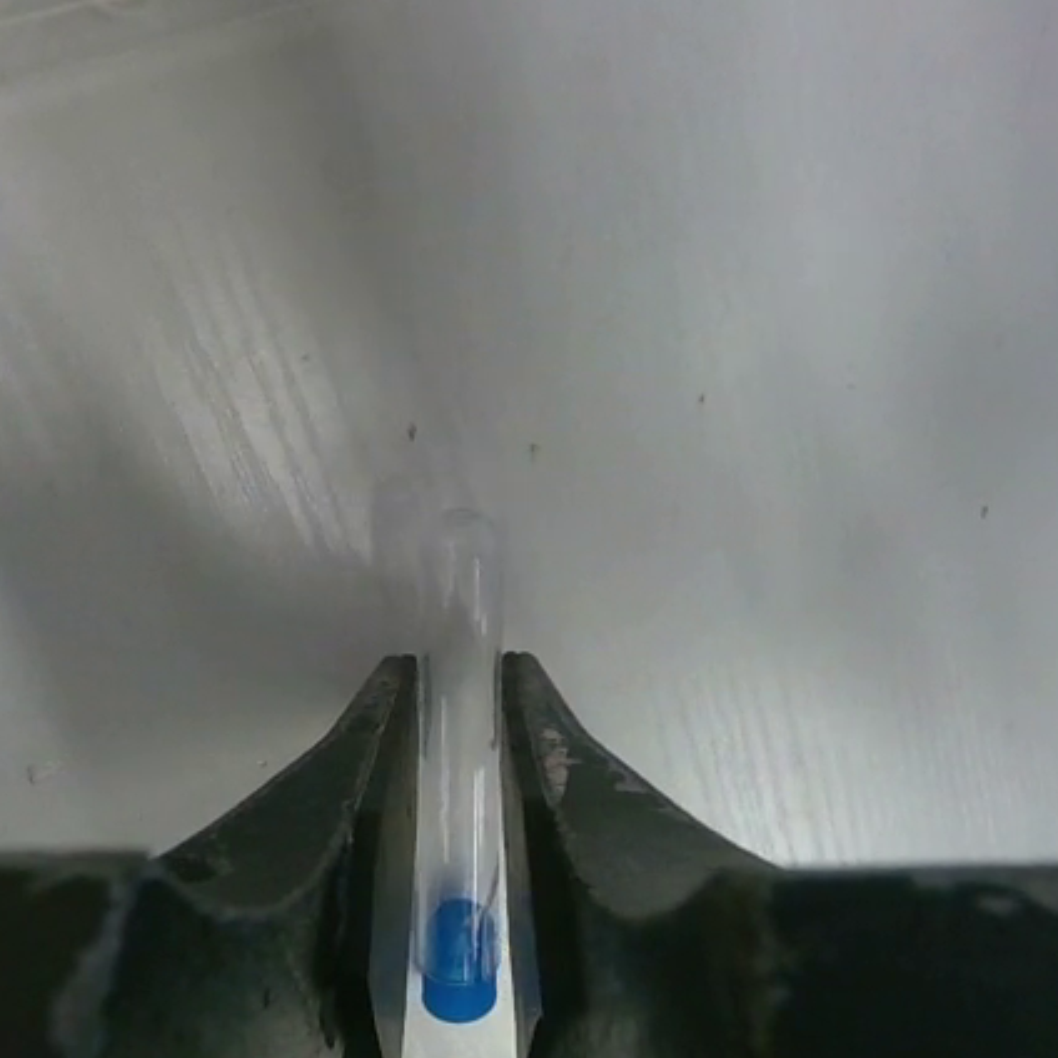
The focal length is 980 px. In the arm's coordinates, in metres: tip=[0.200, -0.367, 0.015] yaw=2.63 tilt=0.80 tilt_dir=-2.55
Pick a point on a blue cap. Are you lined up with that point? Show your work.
Blue cap: at (460, 974)
Spot straight below the gripper: (444, 666)
Offset right in the picture ≈ 0.001 m
Offset up in the picture ≈ -0.052 m
Picture right, in the arm's axes = (cos(yaw), sin(yaw)) = (cos(2.63), sin(2.63)) = (-0.872, 0.490)
Picture up, in the arm's axes = (-sin(yaw), cos(yaw)) = (-0.490, -0.872)
Move = offset right × picture right + offset up × picture up = 0.001 × (-0.872, 0.490) + (-0.052) × (-0.490, -0.872) = (0.025, 0.046) m
Goal = tip + move = (0.200, -0.367) + (0.025, 0.046) = (0.225, -0.321) m
Distance to move = √(0.025² + 0.046²) = 0.052 m
Lined up (within 0.02 m)? 0.052 ≥ 0.02, so no
